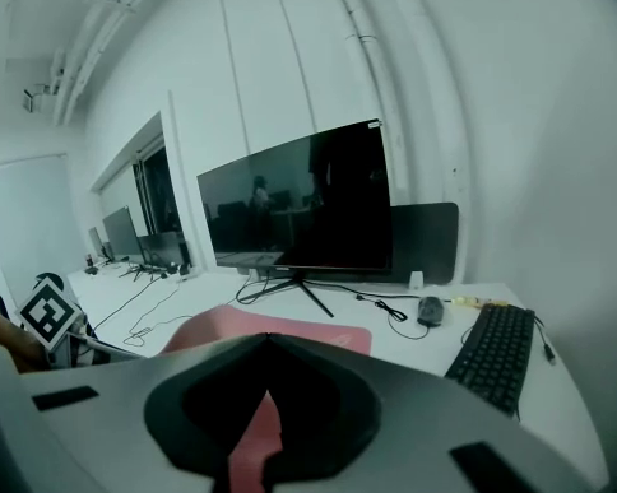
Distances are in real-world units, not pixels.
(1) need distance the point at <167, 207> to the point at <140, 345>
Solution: ~1.392 meters
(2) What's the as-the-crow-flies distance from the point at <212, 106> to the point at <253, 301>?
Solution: ~0.923 meters
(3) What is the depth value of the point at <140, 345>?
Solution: ~0.404 meters
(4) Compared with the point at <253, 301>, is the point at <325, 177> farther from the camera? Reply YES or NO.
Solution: NO
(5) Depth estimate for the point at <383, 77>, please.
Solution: ~0.476 meters
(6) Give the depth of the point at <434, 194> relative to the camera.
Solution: ~0.588 meters
